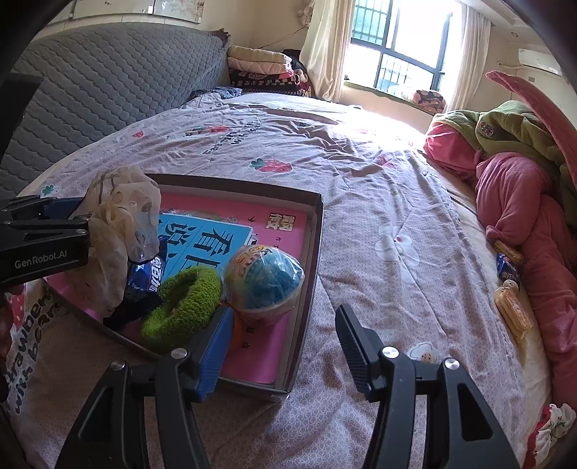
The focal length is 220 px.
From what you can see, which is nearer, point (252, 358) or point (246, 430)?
point (246, 430)

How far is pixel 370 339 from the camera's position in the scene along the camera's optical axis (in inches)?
3.06

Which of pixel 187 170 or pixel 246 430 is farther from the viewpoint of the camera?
pixel 187 170

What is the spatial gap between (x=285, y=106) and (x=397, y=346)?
1104 millimetres

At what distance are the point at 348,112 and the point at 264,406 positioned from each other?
133.9 centimetres

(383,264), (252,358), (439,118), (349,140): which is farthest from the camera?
(439,118)

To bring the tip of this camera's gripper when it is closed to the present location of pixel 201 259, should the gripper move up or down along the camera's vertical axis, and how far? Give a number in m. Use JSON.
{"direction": "up", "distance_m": 0.030}

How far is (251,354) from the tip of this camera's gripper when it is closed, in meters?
0.046

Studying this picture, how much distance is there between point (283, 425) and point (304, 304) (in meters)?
0.089

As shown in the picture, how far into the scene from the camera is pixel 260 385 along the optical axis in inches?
5.03

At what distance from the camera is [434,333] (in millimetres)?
168

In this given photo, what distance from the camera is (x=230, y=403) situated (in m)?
0.120

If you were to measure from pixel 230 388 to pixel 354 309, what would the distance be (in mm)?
123

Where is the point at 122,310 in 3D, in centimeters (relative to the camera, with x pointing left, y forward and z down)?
(12.0, 12.5, 4.2)

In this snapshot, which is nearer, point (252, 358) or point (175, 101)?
point (252, 358)

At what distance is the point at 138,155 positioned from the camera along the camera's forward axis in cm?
38.1

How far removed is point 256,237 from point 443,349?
0.227 meters

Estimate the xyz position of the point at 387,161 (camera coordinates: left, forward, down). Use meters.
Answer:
(-0.246, 0.468, -0.223)

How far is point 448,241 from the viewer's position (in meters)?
0.266

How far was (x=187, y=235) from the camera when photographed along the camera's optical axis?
23.0cm

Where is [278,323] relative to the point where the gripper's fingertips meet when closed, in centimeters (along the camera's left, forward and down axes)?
(0.7, 3.5, 1.7)

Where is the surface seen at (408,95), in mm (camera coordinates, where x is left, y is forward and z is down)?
(-1555, 1967, -2002)

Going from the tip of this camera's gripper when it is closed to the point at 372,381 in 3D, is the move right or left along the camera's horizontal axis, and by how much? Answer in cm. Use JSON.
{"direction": "right", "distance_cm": 2.7}

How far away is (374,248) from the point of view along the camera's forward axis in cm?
25.0

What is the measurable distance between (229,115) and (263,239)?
0.614 metres

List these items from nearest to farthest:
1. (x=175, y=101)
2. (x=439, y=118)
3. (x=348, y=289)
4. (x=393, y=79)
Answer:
(x=348, y=289)
(x=439, y=118)
(x=175, y=101)
(x=393, y=79)

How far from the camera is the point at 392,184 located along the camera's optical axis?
380mm
